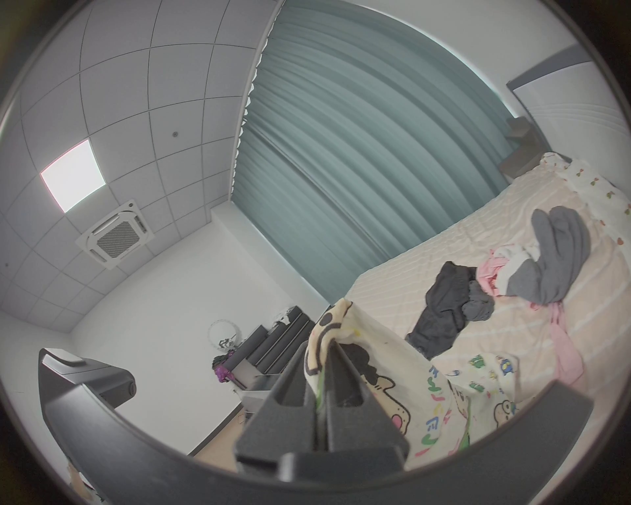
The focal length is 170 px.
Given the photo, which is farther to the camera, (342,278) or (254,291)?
(254,291)

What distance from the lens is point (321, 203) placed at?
1.942 meters

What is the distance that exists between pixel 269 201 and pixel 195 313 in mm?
2228

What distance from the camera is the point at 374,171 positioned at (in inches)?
54.52

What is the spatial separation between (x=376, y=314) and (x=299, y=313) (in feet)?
6.855

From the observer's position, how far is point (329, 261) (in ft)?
8.019

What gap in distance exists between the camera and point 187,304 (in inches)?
93.62

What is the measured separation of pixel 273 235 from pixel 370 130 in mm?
2278

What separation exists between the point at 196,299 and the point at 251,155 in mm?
2483

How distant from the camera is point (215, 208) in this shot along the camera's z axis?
2956 millimetres

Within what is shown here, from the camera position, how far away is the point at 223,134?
6.088ft

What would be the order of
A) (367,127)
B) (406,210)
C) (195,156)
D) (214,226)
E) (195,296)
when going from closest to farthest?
(367,127) → (406,210) → (195,156) → (195,296) → (214,226)

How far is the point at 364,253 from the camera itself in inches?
77.89

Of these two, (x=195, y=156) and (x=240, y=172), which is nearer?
(x=195, y=156)

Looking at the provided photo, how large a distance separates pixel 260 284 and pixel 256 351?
3.973ft

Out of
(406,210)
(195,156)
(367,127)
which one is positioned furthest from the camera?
(195,156)

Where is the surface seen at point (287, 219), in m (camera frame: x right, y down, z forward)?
(-0.419, -0.498, 2.477)

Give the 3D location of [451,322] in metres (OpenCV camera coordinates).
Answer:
(0.464, 0.236, 0.459)

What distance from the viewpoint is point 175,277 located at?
8.056 ft

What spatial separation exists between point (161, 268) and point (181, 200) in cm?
131.7

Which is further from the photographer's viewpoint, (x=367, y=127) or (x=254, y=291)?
(x=254, y=291)

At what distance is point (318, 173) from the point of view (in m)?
1.729

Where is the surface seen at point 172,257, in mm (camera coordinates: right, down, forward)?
(-2618, 89, 2550)
